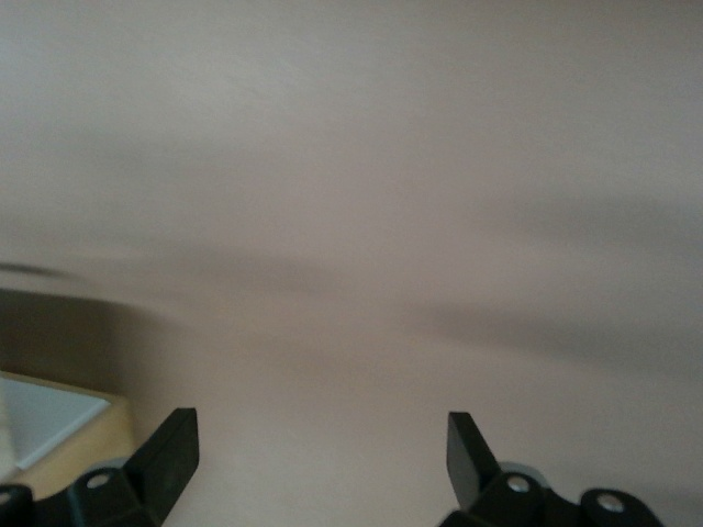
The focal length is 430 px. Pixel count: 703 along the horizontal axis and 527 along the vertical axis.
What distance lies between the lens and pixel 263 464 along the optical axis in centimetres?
45.9

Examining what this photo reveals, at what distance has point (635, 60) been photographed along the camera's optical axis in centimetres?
28.0

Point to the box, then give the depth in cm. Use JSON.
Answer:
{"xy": [45, 424], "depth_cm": 42.7}

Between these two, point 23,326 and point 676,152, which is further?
point 23,326

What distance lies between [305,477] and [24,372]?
359 millimetres

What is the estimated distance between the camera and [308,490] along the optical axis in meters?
0.455

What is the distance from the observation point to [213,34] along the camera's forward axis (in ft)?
1.108

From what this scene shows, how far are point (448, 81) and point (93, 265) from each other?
0.382m

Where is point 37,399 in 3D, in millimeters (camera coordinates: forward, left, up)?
(464, 349, -148)

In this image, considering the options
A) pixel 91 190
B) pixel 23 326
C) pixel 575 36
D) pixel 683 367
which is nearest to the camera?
pixel 575 36

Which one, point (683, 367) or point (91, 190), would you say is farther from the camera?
point (91, 190)

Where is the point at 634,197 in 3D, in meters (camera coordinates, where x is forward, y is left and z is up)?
(0.304, -0.202, 0.049)

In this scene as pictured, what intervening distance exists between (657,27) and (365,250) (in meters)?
0.251

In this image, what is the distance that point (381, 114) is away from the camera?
327 mm

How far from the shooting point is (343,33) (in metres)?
0.316

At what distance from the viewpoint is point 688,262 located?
12.13 inches

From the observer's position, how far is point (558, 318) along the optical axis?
0.341 m

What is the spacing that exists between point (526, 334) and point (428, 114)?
19.4 centimetres
